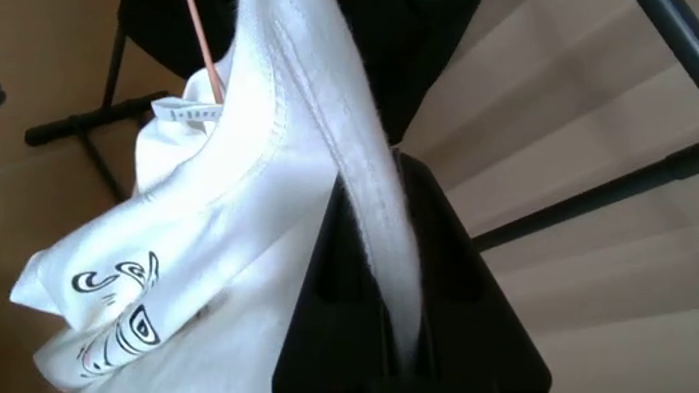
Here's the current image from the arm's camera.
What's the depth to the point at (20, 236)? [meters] Maybe 0.983 meters.
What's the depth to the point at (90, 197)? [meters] Maybe 1.099 meters.
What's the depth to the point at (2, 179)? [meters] Maybe 0.999 meters.
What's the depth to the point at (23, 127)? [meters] Maybe 1.062 meters.
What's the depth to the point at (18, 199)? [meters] Maybe 1.004 meters.
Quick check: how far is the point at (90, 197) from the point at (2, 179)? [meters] Best guess: 0.186 meters.
